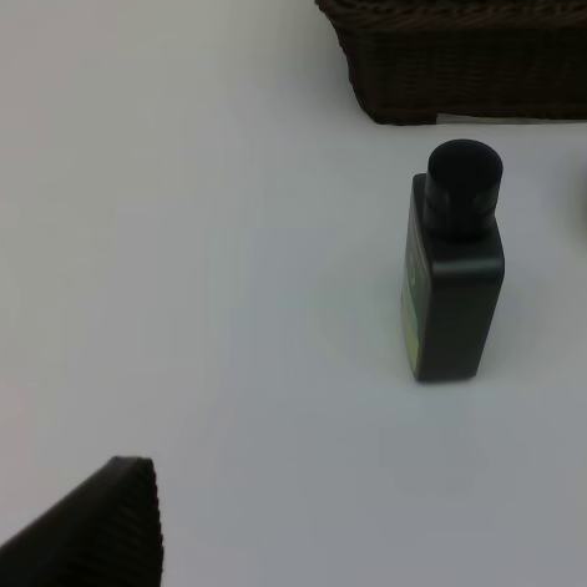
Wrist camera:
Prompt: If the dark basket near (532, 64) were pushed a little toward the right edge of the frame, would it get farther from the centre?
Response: yes

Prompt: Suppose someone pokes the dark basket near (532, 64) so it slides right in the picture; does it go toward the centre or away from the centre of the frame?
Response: away from the centre

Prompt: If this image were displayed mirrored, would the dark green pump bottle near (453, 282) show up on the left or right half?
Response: left

